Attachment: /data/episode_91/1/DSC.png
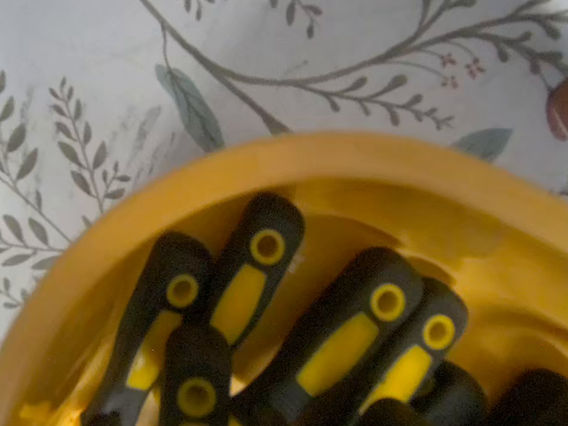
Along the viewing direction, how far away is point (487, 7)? 128 millimetres.
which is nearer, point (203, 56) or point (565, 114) Point (203, 56).
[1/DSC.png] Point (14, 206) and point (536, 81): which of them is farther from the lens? Point (536, 81).
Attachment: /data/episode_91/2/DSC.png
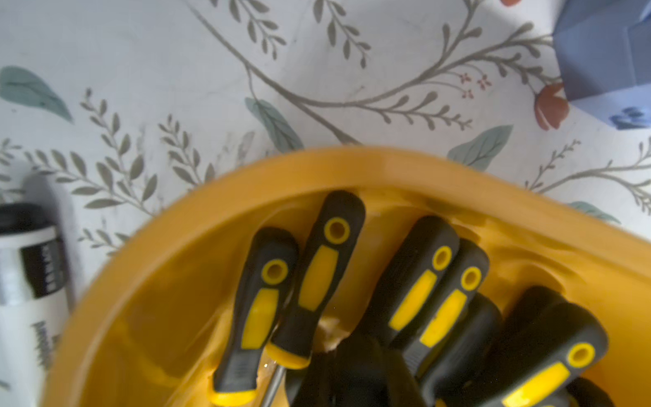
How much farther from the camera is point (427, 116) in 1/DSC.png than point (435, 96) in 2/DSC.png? 25 millimetres.
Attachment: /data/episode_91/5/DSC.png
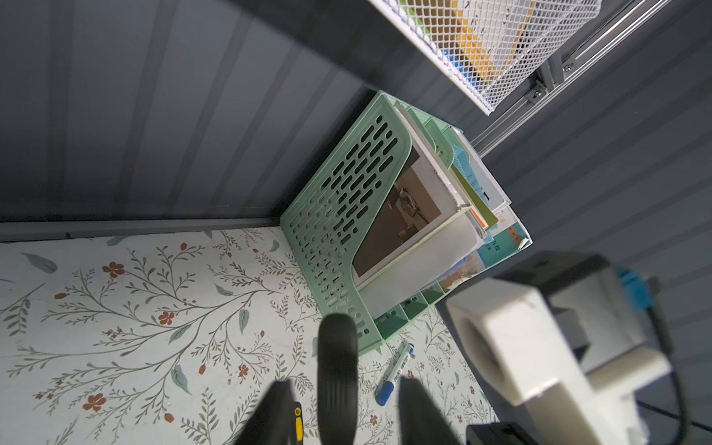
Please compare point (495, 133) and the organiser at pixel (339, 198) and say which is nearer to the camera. The organiser at pixel (339, 198).
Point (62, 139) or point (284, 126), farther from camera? Point (284, 126).
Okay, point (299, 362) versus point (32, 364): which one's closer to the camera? Point (32, 364).
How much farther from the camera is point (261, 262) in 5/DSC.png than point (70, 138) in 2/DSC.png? 332 millimetres.
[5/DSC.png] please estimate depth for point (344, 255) 421 millimetres.
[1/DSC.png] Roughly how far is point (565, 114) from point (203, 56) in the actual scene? 103 millimetres.
